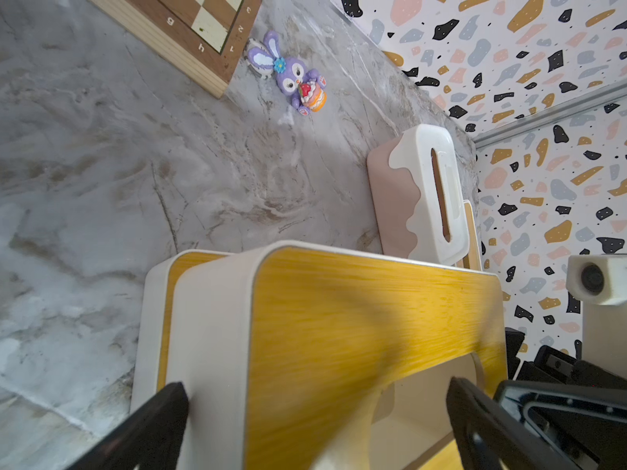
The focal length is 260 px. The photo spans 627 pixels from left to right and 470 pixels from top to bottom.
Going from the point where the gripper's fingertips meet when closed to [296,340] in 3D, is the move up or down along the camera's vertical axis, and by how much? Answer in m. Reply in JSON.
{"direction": "up", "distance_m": 0.027}

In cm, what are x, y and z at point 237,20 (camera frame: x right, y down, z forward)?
(-7.2, -19.1, 26.0)

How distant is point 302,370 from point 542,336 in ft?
2.793

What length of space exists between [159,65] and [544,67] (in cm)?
71.4

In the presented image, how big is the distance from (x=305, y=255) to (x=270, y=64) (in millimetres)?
286

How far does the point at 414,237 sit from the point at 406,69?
0.386 metres

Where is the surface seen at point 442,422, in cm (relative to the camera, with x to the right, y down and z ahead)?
(6.9, 9.4, 13.6)

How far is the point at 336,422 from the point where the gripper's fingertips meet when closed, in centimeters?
1.7

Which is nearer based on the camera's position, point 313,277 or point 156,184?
point 313,277

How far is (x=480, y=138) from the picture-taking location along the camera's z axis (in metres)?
0.792

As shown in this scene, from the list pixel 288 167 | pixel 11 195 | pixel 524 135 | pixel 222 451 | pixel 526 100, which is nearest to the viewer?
pixel 222 451

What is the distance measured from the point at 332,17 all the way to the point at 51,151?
0.390 m

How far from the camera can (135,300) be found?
207mm

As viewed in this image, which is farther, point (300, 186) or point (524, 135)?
point (524, 135)

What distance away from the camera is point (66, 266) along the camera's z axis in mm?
184

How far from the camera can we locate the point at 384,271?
0.099 metres

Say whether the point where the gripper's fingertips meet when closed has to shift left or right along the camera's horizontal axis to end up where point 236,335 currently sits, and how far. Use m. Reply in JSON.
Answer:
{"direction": "left", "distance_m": 0.022}

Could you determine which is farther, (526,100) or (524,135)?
(524,135)

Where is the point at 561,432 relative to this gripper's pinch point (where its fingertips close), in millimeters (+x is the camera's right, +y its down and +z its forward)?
(137, 50, 47)

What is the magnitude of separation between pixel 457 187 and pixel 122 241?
0.433m

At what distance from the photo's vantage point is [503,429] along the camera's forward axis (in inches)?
2.55

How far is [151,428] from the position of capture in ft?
0.243

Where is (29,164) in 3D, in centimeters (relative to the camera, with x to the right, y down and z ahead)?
(-18.6, -4.3, 18.0)

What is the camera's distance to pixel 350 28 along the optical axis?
428mm

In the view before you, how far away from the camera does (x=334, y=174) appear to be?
0.367 metres

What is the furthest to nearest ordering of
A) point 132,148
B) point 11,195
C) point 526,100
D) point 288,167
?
point 526,100 > point 288,167 > point 132,148 > point 11,195

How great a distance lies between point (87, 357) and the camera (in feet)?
0.607
